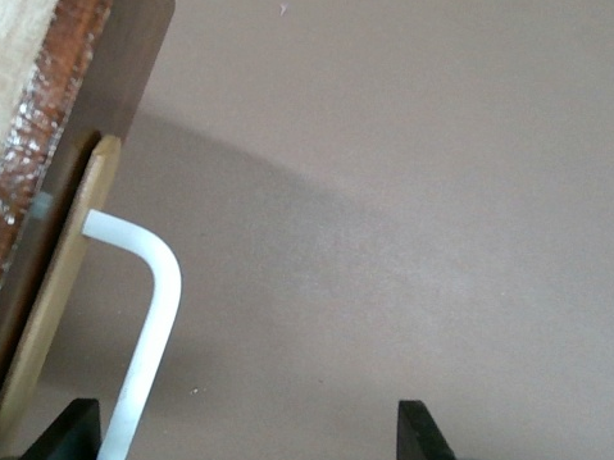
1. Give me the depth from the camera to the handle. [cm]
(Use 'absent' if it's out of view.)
The camera depth at the handle is 13.3 centimeters.
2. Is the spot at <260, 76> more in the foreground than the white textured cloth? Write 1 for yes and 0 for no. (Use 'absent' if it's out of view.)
absent
